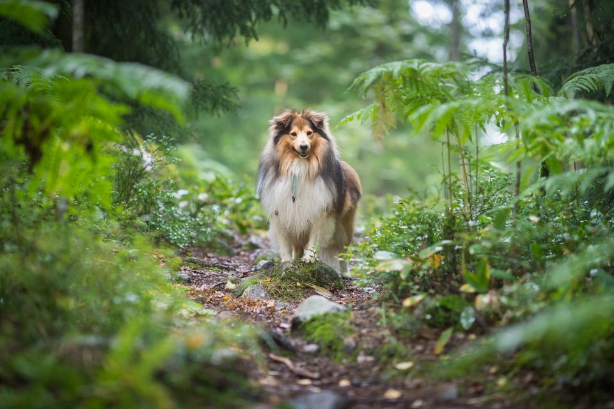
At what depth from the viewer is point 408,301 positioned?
349 centimetres

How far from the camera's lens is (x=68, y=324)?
111 inches

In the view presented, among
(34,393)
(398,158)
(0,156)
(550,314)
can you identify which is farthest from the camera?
(398,158)

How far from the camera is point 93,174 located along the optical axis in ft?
12.9

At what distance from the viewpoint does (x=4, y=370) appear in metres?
2.35

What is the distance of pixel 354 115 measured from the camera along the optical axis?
15.3 ft

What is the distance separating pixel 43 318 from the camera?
2.75 m

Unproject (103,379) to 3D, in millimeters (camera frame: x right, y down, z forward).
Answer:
(-853, 735, 2209)

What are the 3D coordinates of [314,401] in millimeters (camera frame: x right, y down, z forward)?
(41, 1016, 2725)

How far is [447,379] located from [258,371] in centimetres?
111

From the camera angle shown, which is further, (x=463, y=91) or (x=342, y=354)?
(x=463, y=91)

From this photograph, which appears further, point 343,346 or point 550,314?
point 343,346

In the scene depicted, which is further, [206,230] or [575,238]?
[206,230]

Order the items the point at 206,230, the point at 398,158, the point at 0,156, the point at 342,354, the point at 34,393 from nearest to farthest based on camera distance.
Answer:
the point at 34,393 → the point at 342,354 → the point at 0,156 → the point at 206,230 → the point at 398,158

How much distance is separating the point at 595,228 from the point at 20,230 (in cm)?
401

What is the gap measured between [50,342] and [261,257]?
457cm

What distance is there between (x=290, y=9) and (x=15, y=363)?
615cm

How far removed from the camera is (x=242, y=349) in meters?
3.39

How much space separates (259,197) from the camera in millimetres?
6473

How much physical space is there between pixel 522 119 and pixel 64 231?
121 inches

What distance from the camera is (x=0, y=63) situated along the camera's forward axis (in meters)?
3.14

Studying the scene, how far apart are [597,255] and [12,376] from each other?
3.19 meters

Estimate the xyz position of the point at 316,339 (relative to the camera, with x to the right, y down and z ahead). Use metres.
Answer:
(0.07, 0.95, 3.71)
